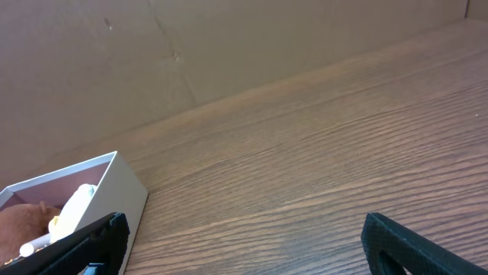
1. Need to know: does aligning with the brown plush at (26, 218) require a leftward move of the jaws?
Yes
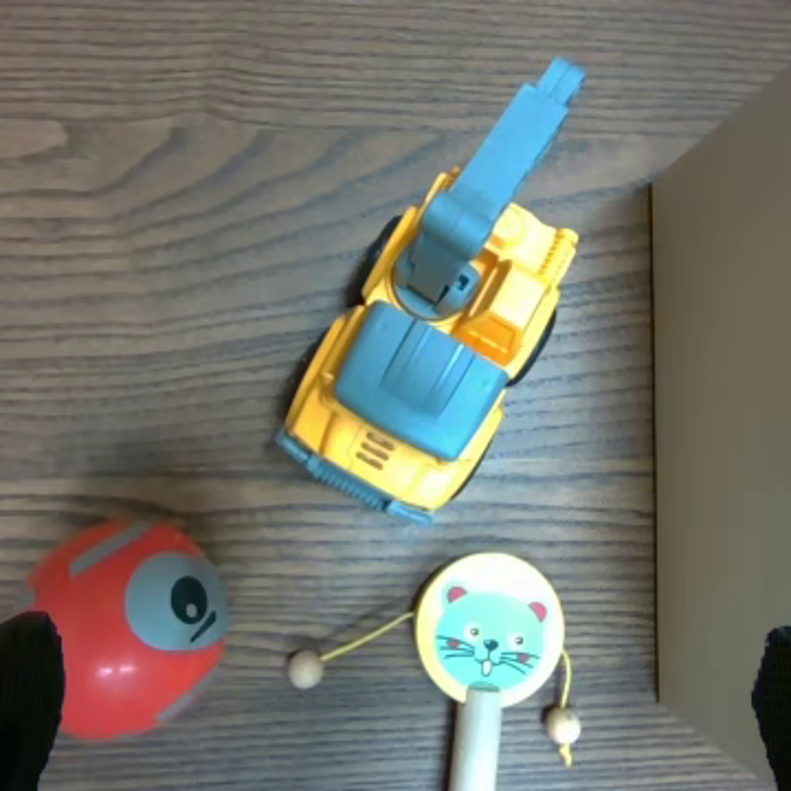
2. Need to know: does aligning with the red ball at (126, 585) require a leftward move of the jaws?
Yes
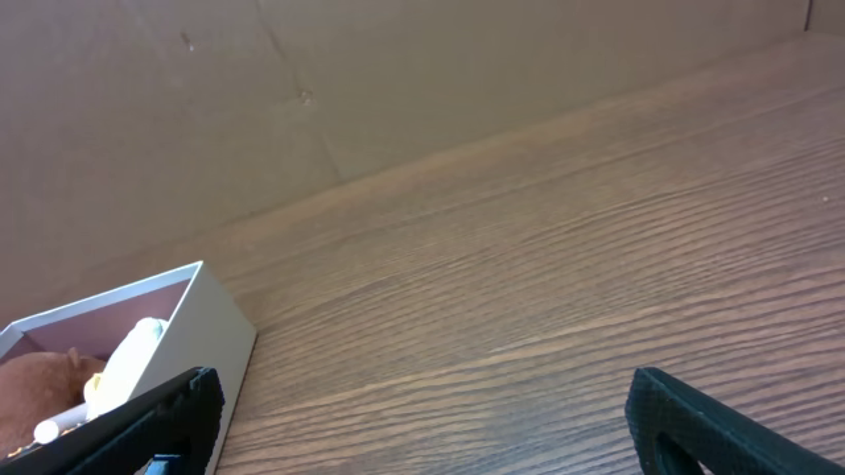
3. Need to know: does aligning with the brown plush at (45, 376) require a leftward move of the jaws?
Yes
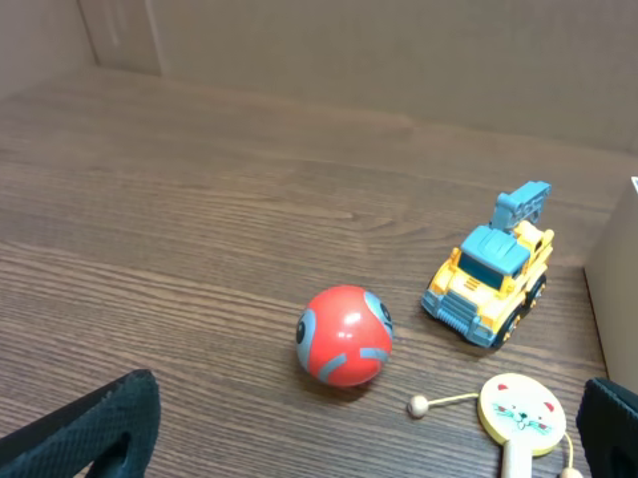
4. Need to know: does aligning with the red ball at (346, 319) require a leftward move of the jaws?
Yes
